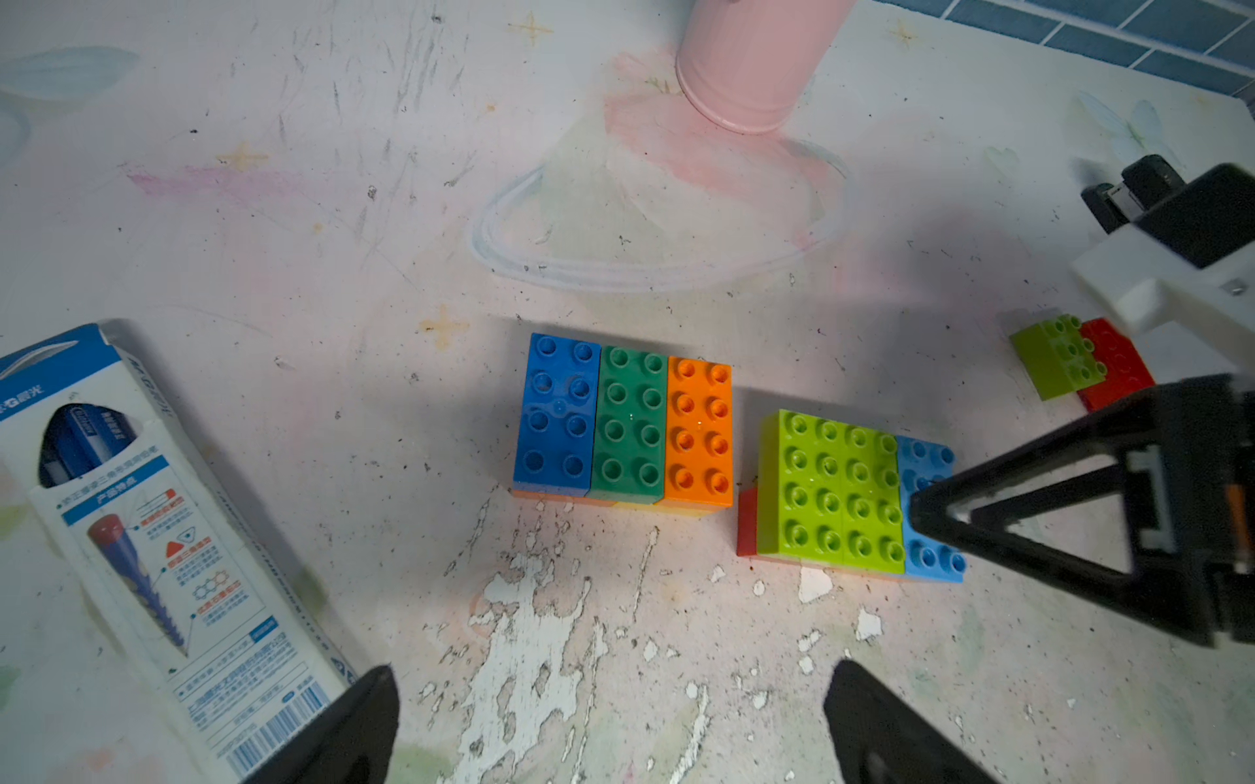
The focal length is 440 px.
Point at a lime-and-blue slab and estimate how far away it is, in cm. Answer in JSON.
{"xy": [835, 496], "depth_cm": 20.1}
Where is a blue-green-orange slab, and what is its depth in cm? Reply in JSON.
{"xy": [625, 423], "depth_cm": 19.5}
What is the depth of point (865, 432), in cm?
21.4
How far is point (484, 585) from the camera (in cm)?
20.2
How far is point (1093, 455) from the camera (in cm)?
14.5
